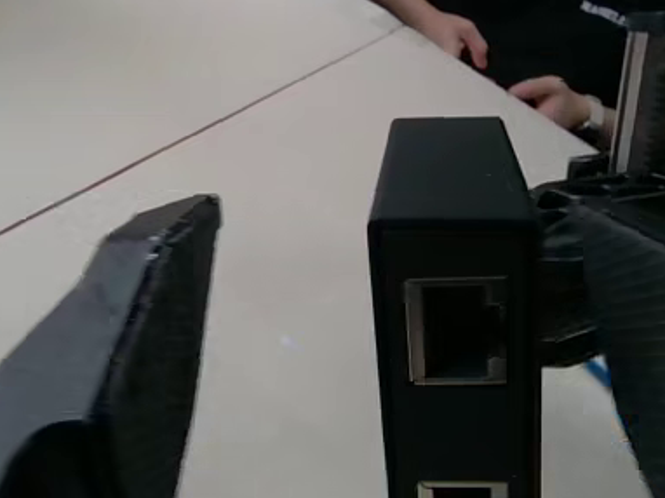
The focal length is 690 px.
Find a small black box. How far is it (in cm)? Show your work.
Location: (455, 237)
Edges: (378, 351), (536, 349)
Size in pixels = √((536 - 378)² + (351 - 349)²) = 158 px
True size ≈ 2.1 cm
Distance = focal length × true size / size in pixels = 690 × 2.1 / 158 = 9.2 cm
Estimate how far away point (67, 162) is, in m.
0.283
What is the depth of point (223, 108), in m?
0.386
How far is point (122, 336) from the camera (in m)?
0.066
